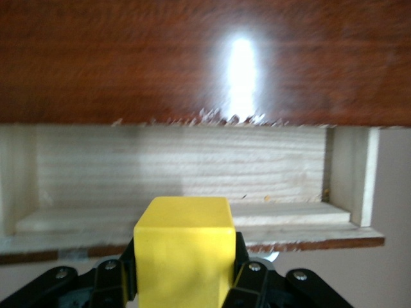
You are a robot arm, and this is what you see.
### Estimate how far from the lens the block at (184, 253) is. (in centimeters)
Roughly 12.1 cm

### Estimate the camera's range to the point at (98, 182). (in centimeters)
Roughly 24.4 cm

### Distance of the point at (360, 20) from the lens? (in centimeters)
Roughly 17.4 cm

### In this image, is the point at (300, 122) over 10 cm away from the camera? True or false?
True

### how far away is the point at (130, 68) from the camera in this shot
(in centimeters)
Roughly 15.6 cm

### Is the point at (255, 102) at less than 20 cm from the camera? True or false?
True

